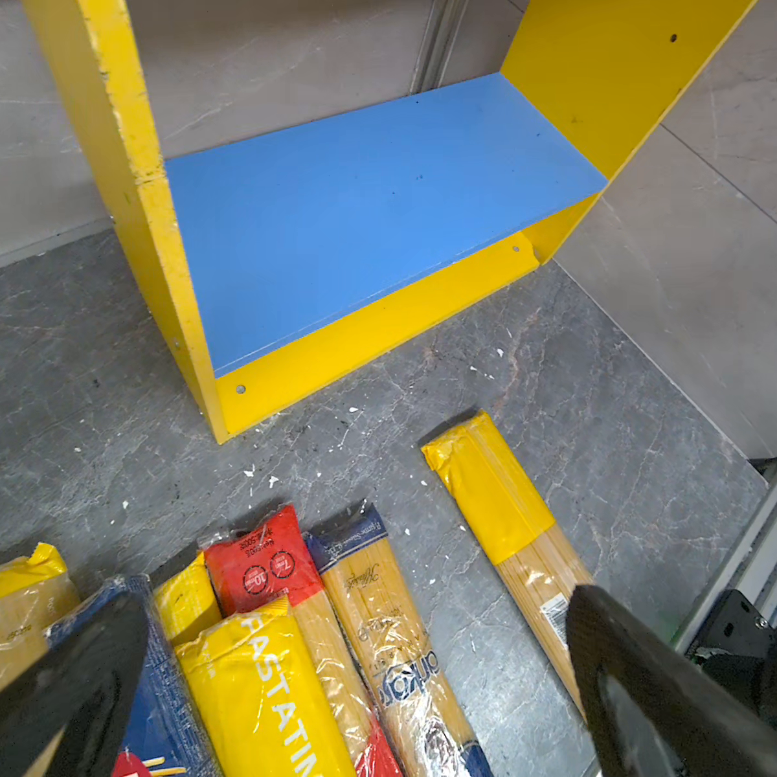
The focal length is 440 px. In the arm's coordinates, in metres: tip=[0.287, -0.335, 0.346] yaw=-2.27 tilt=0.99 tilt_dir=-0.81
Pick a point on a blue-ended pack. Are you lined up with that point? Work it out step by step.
Blue-ended pack: at (168, 748)
Spot straight below the gripper: (295, 630)
Offset right in the picture ≈ -0.078 m
Offset up in the picture ≈ -0.061 m
Picture right, in the arm's axes = (cos(yaw), sin(yaw)) = (cos(-2.27), sin(-2.27)) = (-0.644, -0.765)
Picture up, in the arm's axes = (-sin(yaw), cos(yaw)) = (0.765, -0.644)
Move = offset right · picture right + offset up · picture up = -0.078 · (-0.644, -0.765) + (-0.061) · (0.765, -0.644) = (0.004, 0.099) m
Target = tip + move = (0.287, -0.335) + (0.004, 0.099) = (0.291, -0.236) m
Distance to move = √(0.004² + 0.099²) = 0.099 m
Lined up (within 0.02 m)? 0.099 ≥ 0.02, so no
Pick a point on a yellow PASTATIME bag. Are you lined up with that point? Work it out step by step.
Yellow PASTATIME bag: at (254, 684)
Spot straight below the gripper: (295, 630)
Offset right in the picture ≈ -0.028 m
Offset up in the picture ≈ -0.031 m
Picture right, in the arm's axes = (cos(yaw), sin(yaw)) = (cos(-2.27), sin(-2.27)) = (-0.644, -0.765)
Picture up, in the arm's axes = (-sin(yaw), cos(yaw)) = (0.765, -0.644)
Move = offset right · picture right + offset up · picture up = -0.028 · (-0.644, -0.765) + (-0.031) · (0.765, -0.644) = (-0.006, 0.041) m
Target = tip + move = (0.287, -0.335) + (-0.006, 0.041) = (0.281, -0.294) m
Distance to move = √((-0.006)² + 0.041²) = 0.041 m
Lined up (within 0.02 m)? 0.041 ≥ 0.02, so no
